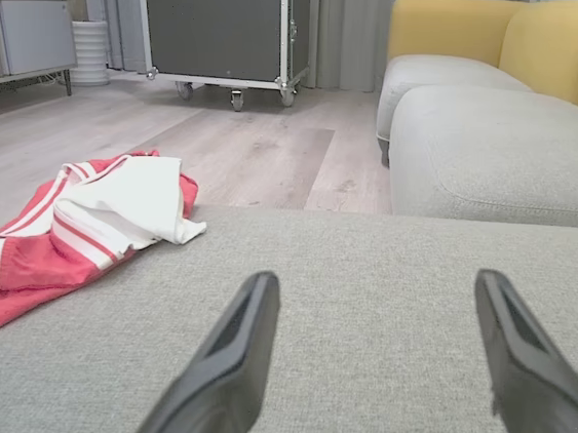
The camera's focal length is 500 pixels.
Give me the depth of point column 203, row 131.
About 2.360 m
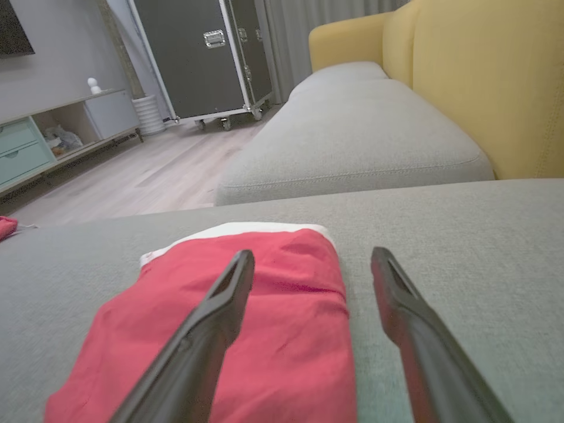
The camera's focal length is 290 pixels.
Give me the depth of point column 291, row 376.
About 0.132 m
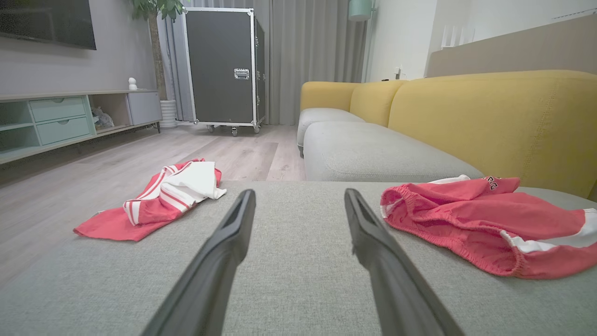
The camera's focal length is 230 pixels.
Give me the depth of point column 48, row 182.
About 1.311 m
